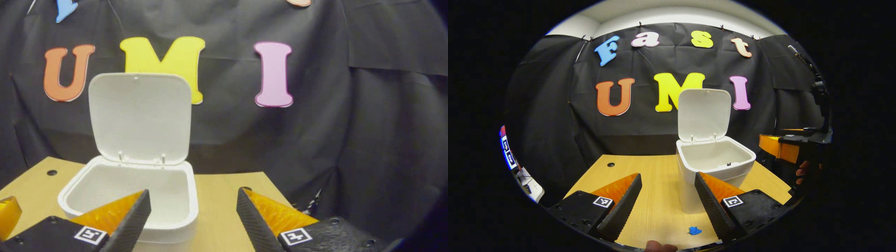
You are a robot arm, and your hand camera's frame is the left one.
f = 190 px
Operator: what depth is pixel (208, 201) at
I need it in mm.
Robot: ~619 millimetres
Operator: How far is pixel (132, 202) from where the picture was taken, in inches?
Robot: ~4.4 inches
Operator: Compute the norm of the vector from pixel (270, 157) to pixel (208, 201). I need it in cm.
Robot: ~37.8 centimetres
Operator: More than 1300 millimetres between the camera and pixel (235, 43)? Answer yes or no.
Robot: no
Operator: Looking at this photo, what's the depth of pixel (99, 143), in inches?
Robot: ~11.3 inches
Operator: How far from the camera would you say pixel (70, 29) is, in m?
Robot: ~0.491 metres
